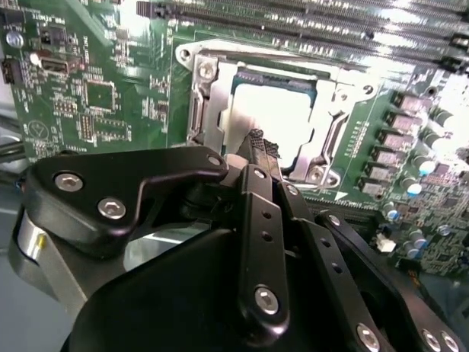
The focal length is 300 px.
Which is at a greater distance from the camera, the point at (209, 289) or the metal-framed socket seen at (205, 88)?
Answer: The metal-framed socket seen at (205, 88).
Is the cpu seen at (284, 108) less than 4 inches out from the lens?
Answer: No.
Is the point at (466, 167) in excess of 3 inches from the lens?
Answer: Yes.
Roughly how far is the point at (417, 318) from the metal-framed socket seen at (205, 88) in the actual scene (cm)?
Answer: 12.9 centimeters.
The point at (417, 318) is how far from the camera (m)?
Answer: 0.081 meters.
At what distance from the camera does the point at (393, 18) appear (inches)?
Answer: 5.3 inches.
